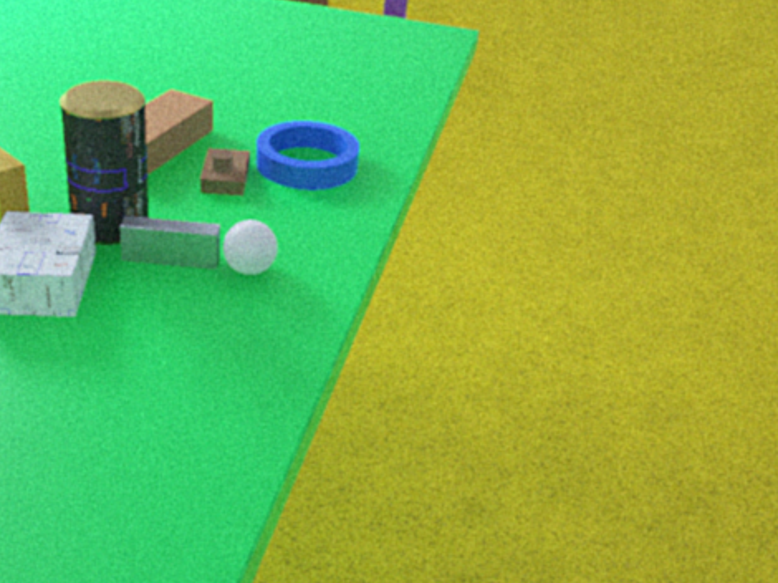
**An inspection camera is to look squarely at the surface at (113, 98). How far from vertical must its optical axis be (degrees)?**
0

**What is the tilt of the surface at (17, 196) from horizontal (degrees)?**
90

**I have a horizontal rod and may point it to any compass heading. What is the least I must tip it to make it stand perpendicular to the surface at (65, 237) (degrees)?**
90

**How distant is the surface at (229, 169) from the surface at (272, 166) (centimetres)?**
4.2

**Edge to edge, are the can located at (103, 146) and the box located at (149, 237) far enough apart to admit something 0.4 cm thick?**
yes

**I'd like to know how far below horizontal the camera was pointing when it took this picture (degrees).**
35

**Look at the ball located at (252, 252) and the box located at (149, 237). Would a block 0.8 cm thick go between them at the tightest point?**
no

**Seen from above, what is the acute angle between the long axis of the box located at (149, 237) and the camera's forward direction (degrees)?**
86

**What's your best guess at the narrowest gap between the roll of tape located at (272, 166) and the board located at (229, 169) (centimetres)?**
0.6

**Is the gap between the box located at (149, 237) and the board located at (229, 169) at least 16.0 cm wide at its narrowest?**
no

